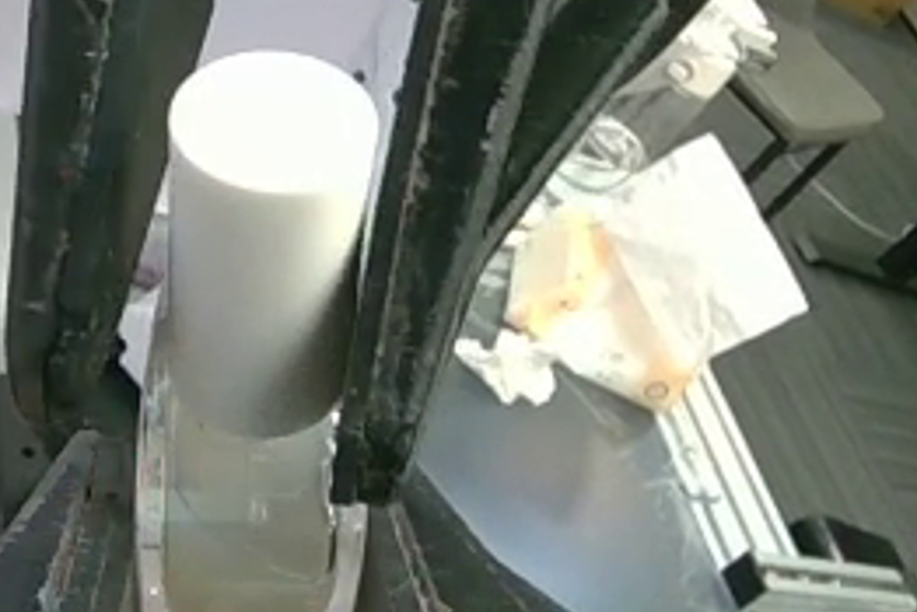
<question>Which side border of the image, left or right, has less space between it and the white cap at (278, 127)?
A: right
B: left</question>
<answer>B</answer>
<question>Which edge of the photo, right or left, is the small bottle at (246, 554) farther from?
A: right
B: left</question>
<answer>A</answer>
